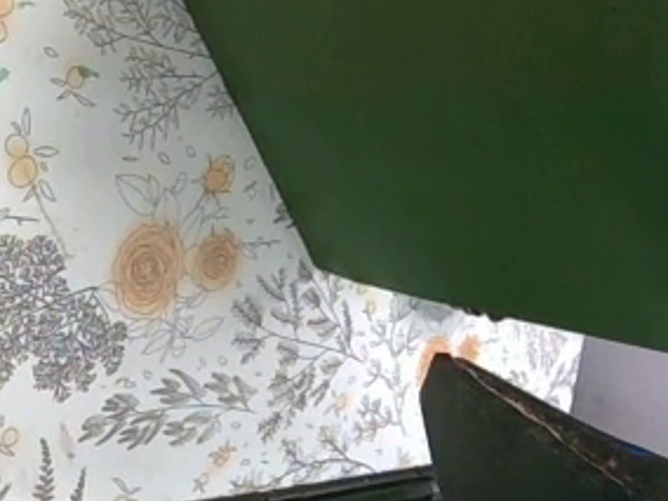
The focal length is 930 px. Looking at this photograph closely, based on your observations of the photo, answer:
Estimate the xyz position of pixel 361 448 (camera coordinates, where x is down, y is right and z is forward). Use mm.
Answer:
(114, 14, 542)

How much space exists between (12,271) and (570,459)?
267mm

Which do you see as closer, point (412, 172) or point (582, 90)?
point (582, 90)

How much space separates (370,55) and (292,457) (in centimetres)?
24.0

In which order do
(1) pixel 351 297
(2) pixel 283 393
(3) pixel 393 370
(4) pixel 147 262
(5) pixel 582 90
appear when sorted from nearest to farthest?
(5) pixel 582 90
(4) pixel 147 262
(2) pixel 283 393
(1) pixel 351 297
(3) pixel 393 370

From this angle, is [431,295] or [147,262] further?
[431,295]

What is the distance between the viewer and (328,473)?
20.43 inches

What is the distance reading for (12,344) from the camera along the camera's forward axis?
0.33 meters

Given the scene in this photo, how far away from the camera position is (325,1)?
0.32m

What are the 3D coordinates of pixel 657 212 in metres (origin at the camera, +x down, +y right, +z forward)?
(-0.012, 0.101, 0.316)

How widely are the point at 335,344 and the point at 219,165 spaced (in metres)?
0.14

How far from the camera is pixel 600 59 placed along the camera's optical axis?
28.4cm

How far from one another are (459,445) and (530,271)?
0.25 meters

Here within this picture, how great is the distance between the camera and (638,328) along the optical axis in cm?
37.1

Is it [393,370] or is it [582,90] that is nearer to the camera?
[582,90]

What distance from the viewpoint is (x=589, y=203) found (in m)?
0.33

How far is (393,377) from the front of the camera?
559 millimetres

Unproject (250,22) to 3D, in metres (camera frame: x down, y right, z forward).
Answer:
(-0.088, -0.033, 0.358)

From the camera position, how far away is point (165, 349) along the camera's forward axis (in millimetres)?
400

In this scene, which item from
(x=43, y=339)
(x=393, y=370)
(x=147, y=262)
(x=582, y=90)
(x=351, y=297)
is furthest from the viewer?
(x=393, y=370)

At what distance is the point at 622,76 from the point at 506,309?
0.482 ft

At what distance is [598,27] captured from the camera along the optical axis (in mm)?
276

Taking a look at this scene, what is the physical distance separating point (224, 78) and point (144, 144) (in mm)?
51
